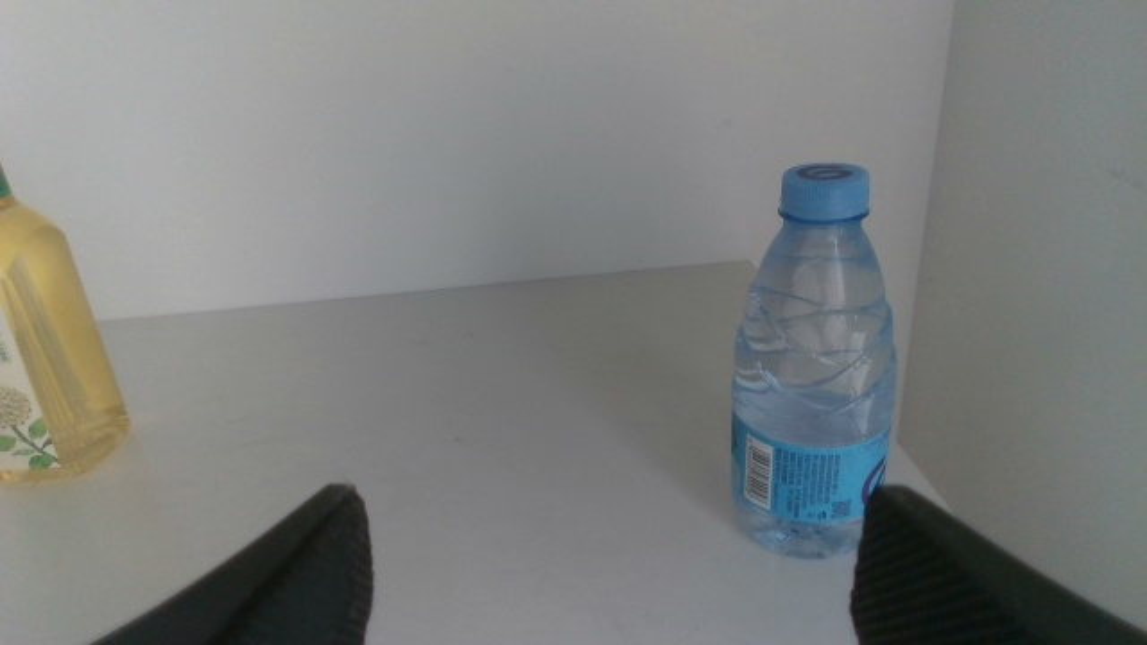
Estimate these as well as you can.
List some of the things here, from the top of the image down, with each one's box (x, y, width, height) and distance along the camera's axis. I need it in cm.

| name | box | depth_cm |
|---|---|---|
| clear plastic water bottle | [731, 163, 165, 394] | 31.4 |
| yellow bottle | [0, 168, 129, 312] | 43.2 |

